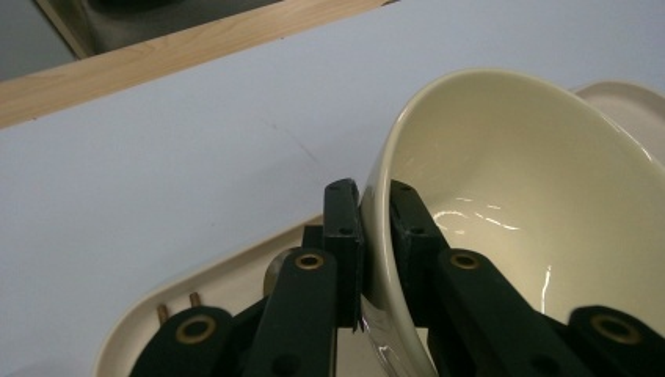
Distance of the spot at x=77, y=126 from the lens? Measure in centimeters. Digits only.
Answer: 24.3
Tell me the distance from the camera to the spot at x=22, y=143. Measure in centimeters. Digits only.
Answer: 23.4
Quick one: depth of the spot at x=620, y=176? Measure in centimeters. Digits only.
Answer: 10.7
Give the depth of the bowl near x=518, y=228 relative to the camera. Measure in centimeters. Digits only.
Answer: 14.0
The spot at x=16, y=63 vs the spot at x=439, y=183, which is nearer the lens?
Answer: spot at x=439, y=183
